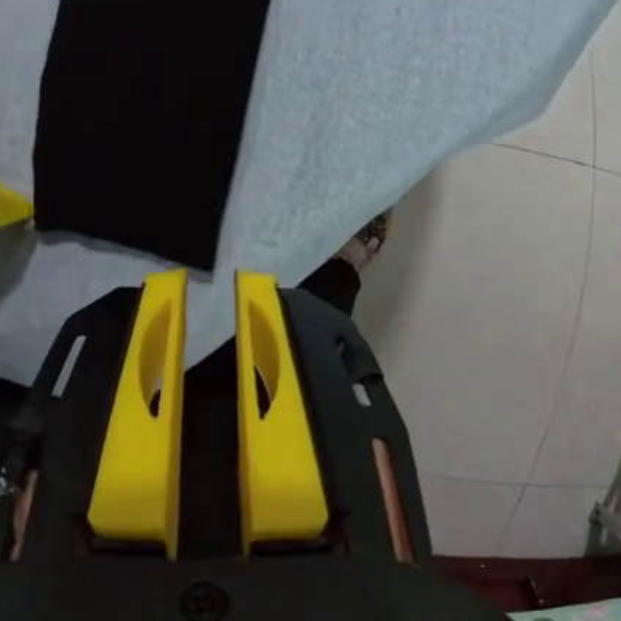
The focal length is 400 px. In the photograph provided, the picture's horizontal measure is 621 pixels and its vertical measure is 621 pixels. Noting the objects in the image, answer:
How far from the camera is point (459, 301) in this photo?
1.573m

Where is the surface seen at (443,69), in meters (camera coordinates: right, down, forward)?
(0.124, -0.200, 0.308)

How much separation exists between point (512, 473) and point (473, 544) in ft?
1.484

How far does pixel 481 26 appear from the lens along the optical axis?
0.974 ft

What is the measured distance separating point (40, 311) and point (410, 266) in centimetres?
136.8

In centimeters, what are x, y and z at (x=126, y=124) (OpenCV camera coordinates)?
(-15.8, -16.7, 31.1)

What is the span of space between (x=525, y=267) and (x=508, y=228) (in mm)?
175

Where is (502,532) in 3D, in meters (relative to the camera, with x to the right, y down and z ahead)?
(1.049, 1.127, 1.864)

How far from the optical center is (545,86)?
32.4 cm

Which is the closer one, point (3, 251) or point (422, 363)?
point (3, 251)

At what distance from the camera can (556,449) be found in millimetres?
1756

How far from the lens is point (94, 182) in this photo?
0.319m

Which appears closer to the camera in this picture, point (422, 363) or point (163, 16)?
point (163, 16)

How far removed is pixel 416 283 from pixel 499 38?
4.181ft

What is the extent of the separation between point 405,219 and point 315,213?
1.242 m

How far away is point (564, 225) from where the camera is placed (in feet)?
4.994

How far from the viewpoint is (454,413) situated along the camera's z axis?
1.683m

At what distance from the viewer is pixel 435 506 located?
178.2 centimetres

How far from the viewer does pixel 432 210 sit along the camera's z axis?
1.494 meters

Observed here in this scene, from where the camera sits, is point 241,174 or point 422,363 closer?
point 241,174

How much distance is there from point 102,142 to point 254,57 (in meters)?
0.156
